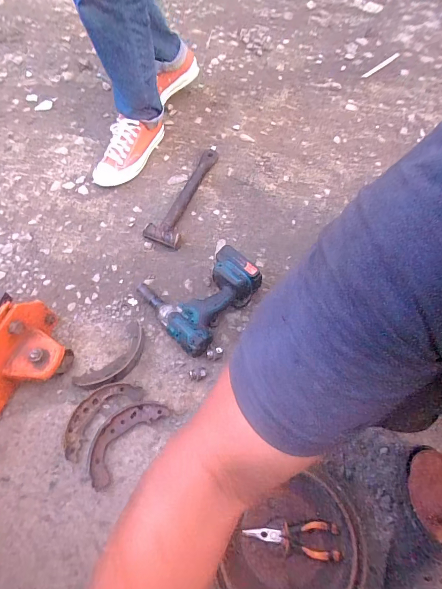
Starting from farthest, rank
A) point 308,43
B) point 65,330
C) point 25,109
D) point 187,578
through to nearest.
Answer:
point 308,43, point 25,109, point 65,330, point 187,578

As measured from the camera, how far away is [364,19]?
1220mm

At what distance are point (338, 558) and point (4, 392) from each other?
63.6 cm

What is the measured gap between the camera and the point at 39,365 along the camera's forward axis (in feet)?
2.009

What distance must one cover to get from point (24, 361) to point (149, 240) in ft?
1.267

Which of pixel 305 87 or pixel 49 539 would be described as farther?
pixel 305 87

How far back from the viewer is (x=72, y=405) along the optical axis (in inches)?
25.85

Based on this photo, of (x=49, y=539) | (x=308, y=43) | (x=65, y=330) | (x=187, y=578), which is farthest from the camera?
(x=308, y=43)

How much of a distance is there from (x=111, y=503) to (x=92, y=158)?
0.866 meters

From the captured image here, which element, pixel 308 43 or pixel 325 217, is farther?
pixel 308 43

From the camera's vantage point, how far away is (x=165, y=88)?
0.994 meters

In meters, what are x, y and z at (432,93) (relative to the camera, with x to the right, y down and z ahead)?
(0.670, -0.637, 1.070)

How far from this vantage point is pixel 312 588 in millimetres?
529

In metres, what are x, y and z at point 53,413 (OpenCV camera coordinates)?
(-0.323, 0.229, 0.651)

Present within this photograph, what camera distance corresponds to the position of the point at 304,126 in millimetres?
1026

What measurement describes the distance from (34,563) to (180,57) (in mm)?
1191

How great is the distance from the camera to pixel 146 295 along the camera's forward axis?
30.18 inches

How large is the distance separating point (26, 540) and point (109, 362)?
1.045ft

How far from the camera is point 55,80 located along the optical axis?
1.090 m

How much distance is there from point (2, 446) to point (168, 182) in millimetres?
717

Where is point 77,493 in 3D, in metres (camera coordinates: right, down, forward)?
(-0.252, 0.350, 0.593)

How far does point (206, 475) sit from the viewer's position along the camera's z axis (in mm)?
233

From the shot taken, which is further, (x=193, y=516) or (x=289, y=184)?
(x=289, y=184)
